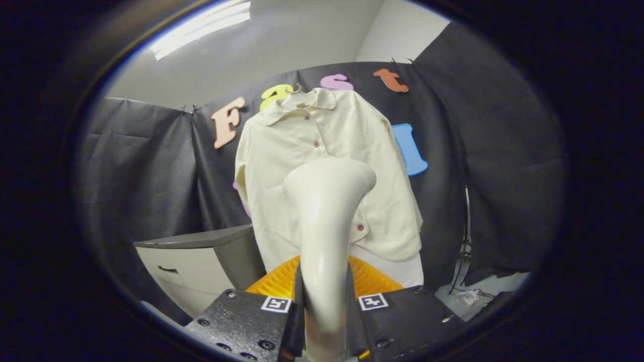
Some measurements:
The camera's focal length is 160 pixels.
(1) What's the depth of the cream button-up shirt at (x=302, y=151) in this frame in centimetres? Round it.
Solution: About 40 cm
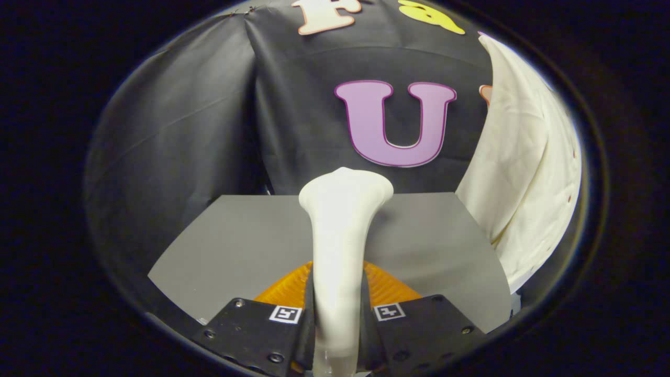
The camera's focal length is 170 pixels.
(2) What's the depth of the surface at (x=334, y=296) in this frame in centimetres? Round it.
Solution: About 9 cm
